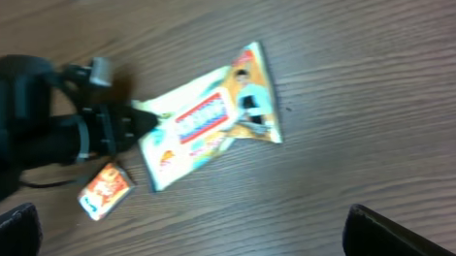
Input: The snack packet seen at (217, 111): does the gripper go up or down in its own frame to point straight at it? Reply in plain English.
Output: It's down.
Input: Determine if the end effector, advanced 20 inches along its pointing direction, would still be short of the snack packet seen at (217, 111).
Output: no
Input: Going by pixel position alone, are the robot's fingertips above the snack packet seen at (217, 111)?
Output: No.
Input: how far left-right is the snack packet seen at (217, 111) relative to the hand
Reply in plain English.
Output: It comes to 1.4 inches to the right.
